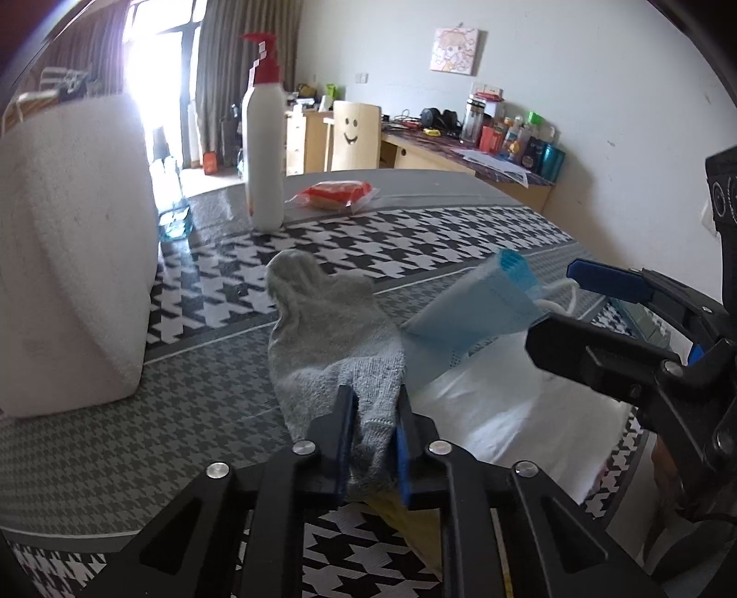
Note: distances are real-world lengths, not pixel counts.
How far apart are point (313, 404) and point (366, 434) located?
0.039m

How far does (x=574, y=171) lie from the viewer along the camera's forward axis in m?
0.779

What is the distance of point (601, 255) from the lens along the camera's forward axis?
2.652ft

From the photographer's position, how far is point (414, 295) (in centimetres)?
21.1

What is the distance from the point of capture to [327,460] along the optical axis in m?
0.072

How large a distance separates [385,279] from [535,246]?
0.242 meters

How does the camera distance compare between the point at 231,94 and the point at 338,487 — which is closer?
the point at 338,487

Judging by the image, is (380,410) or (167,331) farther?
(167,331)

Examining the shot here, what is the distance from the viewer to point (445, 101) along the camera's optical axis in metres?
1.132

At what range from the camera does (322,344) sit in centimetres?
15.4

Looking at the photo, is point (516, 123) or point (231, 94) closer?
point (516, 123)

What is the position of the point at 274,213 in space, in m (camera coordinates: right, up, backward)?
(-0.090, 0.101, -0.244)

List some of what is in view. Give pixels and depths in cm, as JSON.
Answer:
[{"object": "grey sock", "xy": [332, 341], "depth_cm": 15.6}]

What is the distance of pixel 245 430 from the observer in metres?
0.122

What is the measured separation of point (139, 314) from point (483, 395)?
212mm

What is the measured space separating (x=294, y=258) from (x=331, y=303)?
0.120ft

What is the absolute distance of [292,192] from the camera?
326 mm

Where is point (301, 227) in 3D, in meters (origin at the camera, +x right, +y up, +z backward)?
(-0.068, 0.092, -0.264)
